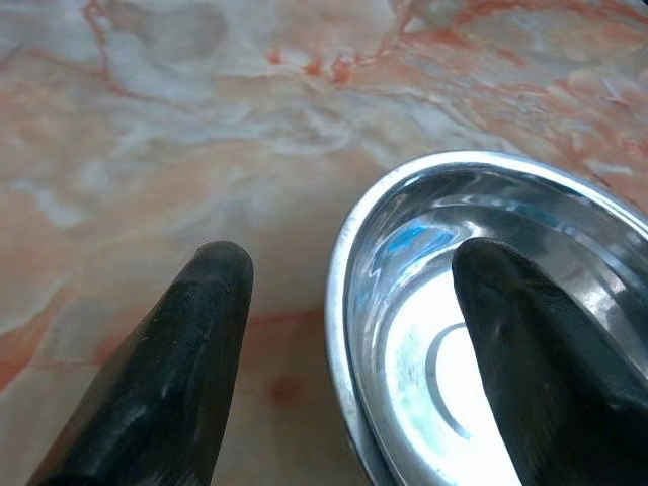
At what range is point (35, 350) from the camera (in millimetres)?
129

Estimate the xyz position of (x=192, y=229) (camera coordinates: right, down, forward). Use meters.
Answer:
(-0.055, -0.005, 0.168)

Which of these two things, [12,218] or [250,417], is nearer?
[250,417]

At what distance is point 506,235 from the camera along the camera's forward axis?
0.168 metres

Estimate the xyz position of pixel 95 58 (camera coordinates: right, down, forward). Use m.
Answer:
(-0.121, -0.096, 0.214)

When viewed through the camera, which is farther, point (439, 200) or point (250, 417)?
point (439, 200)

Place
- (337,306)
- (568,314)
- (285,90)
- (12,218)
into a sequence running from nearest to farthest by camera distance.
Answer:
(568,314), (337,306), (12,218), (285,90)

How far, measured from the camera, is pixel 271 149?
205mm

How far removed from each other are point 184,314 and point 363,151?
168mm

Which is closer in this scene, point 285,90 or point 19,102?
point 19,102

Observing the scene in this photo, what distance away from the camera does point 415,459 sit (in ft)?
0.445

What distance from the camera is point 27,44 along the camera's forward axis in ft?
0.682

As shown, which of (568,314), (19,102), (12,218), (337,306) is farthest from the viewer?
(19,102)

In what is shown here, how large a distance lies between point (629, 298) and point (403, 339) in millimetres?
87

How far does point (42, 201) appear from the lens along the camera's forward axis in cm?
16.0

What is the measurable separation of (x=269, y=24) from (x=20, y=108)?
6.14 inches

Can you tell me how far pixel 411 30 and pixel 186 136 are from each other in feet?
0.680

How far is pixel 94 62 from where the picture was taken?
21.1 centimetres

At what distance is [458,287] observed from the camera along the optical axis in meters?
0.102

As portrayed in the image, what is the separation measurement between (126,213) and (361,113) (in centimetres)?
14.0

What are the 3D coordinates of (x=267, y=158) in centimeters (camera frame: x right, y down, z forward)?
(-2.8, -4.0, 20.0)

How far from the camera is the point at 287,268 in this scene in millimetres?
167

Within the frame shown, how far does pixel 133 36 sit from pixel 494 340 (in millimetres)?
246
